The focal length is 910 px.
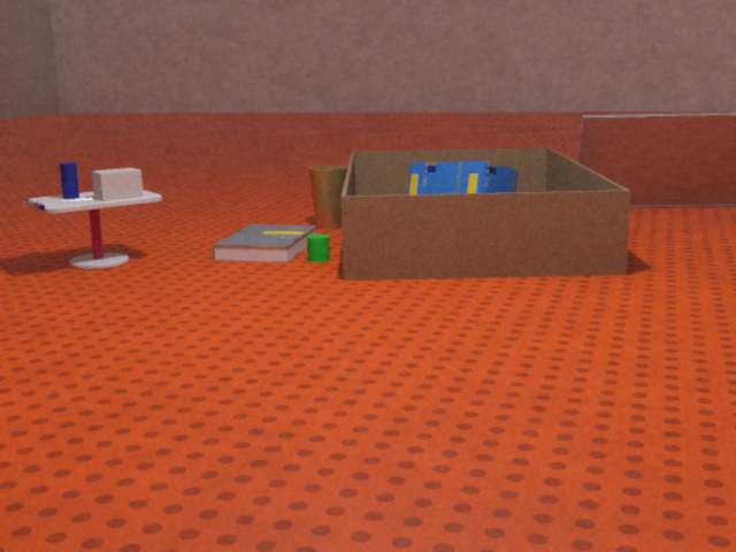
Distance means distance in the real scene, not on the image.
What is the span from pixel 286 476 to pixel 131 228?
113.2 centimetres

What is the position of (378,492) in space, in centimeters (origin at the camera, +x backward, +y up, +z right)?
(-66.3, -15.8, 0.8)

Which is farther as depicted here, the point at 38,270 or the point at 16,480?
the point at 38,270

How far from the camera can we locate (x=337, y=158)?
9.278 feet

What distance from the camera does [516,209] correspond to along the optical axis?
1.26 meters

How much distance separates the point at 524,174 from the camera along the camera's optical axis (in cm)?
184.5

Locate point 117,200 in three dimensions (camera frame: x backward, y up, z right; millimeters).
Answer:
(-1373, 114, -377)

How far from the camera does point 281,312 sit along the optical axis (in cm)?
113.8

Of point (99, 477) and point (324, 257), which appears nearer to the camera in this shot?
point (99, 477)

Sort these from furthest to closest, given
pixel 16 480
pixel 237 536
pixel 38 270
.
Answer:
pixel 38 270 > pixel 16 480 > pixel 237 536

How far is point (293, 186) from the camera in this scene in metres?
2.23

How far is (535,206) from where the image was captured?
1261 mm

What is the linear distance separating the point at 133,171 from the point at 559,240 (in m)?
0.65

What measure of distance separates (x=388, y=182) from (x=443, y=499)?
1250mm

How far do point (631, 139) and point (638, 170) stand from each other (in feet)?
0.24

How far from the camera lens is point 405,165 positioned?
184.3cm

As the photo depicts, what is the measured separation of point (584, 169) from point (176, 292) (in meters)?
0.70

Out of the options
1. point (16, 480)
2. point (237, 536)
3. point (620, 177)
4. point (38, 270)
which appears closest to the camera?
point (237, 536)

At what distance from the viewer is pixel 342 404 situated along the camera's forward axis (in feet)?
2.73

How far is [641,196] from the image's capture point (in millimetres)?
1801

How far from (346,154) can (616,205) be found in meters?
1.74

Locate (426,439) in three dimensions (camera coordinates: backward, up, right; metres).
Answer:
(-0.752, -0.135, 0.048)

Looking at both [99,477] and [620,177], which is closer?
[99,477]
